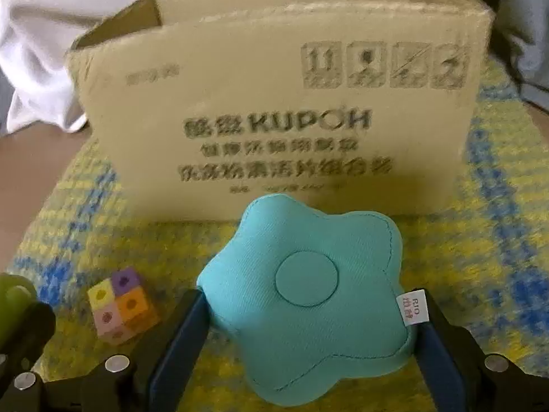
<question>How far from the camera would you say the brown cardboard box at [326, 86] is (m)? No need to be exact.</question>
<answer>0.17 m.</answer>
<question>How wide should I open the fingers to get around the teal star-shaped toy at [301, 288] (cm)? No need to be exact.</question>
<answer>About 7 cm across.</answer>
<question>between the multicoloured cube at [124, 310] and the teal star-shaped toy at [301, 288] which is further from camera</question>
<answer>The multicoloured cube is more distant.</answer>
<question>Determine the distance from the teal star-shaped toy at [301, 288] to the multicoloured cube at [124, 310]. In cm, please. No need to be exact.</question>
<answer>14 cm</answer>
